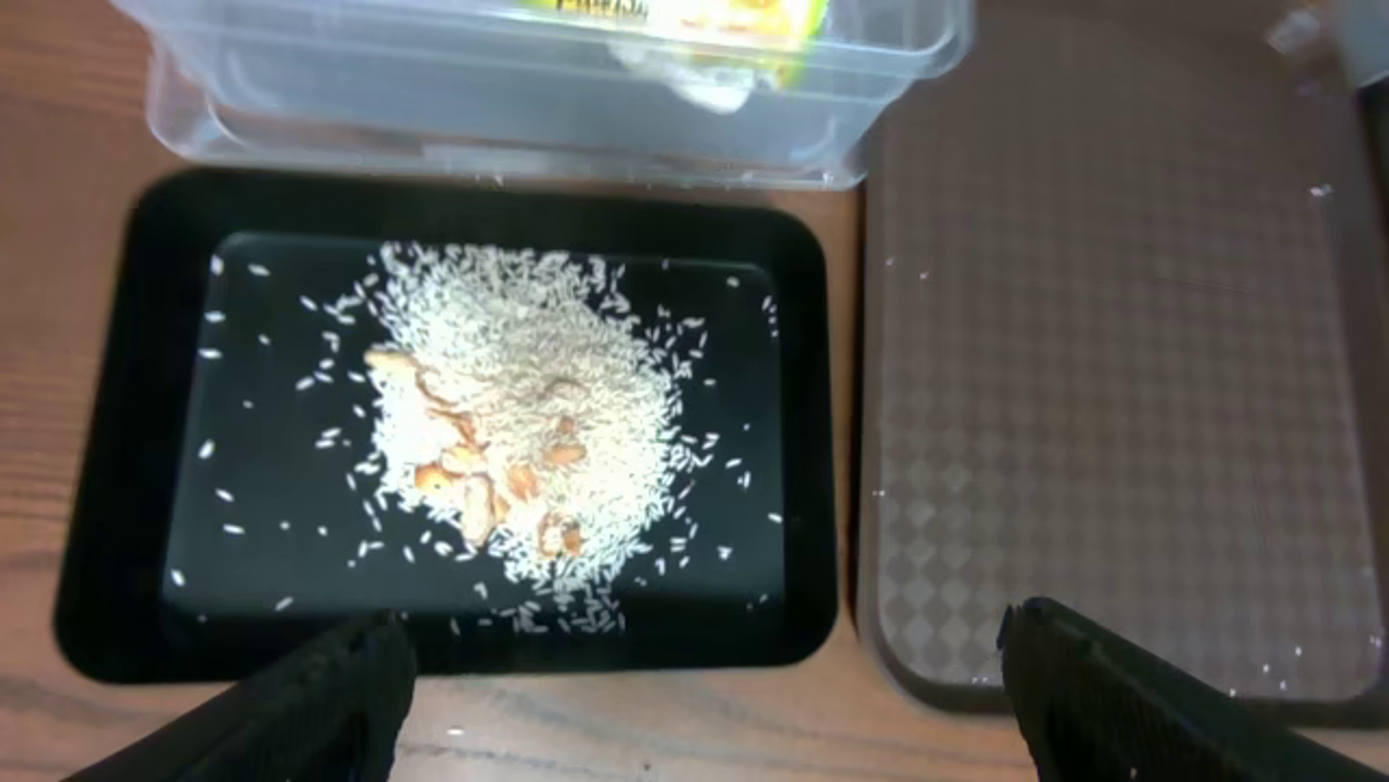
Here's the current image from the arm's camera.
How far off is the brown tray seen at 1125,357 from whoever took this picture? 361 millimeters or so.
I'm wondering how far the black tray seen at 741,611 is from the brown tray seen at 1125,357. Close to 238 millimeters.
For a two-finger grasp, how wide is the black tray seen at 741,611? About 270 millimeters across.
